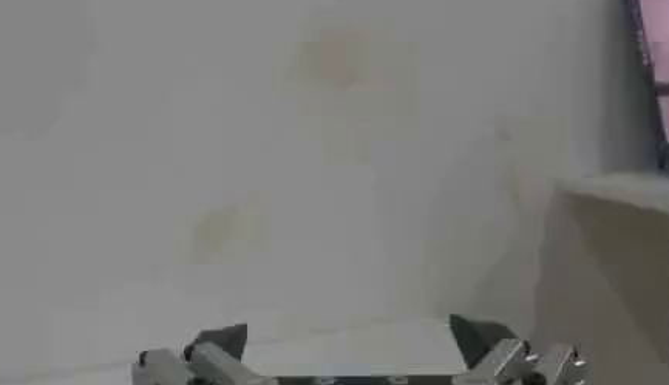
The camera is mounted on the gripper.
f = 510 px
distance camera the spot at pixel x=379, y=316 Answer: approx. 61.8 centimeters
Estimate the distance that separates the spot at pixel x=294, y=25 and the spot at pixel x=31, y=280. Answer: approx. 39.7 centimeters
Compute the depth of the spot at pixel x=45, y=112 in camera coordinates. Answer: approx. 51.4 centimeters
